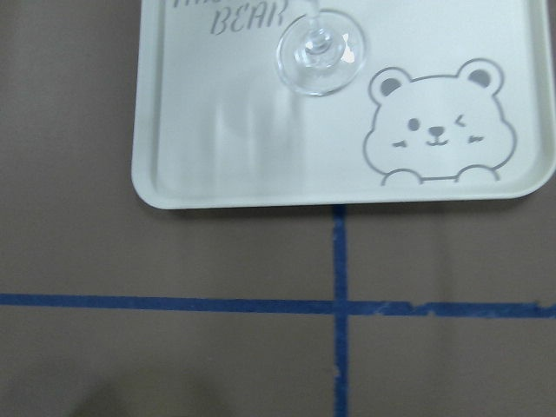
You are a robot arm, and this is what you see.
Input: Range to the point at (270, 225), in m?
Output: Close to 0.295 metres.
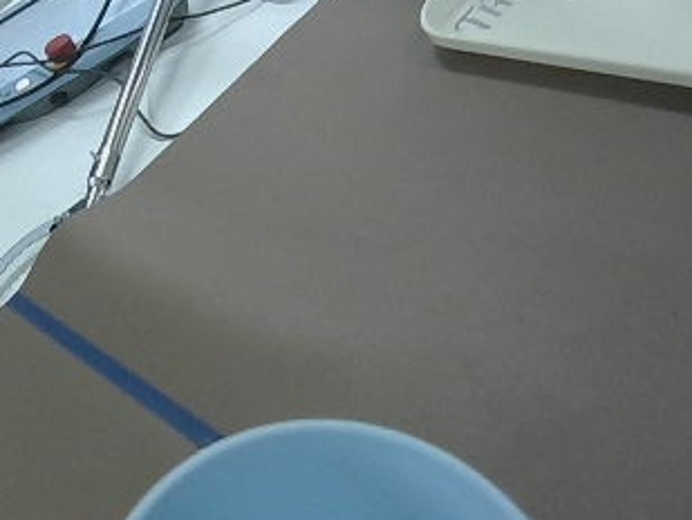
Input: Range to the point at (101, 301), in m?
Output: Close to 0.527 metres.
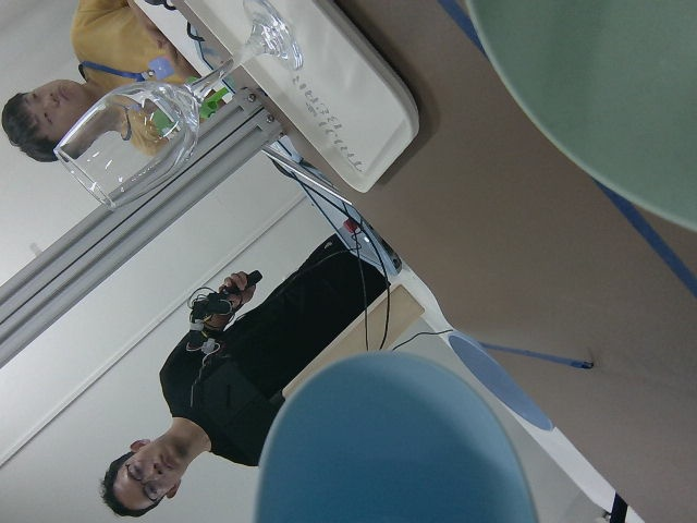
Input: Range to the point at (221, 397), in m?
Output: Close to 1.170 metres.
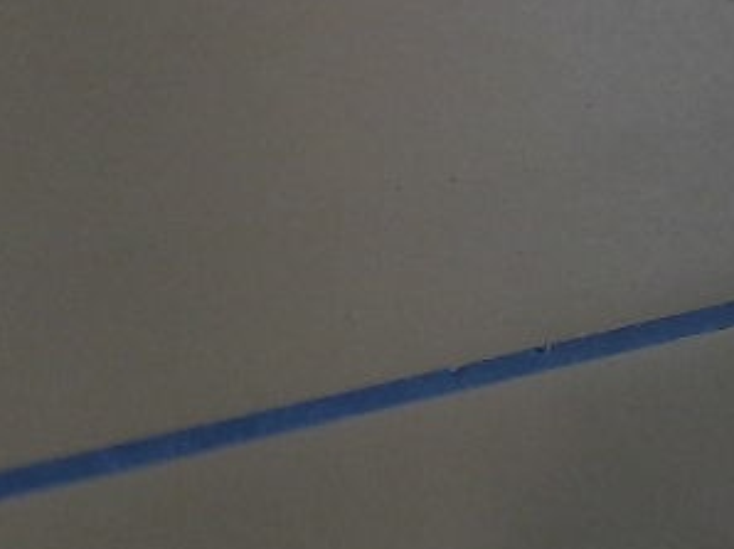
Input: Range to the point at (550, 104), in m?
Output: Close to 0.450 metres.
